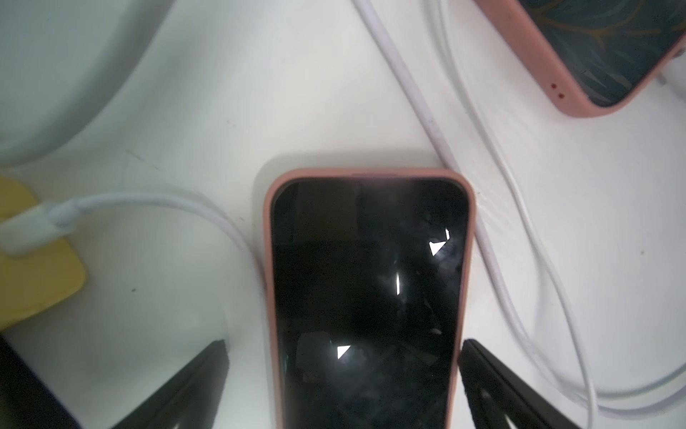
### The pink-cased phone at 367,297: does the gripper go up or down in its camera picture to point straight at it?
up

### From the jaws, how far left or right is the pink-cased phone at 367,297 (centimetres)?
0.9 cm to the right

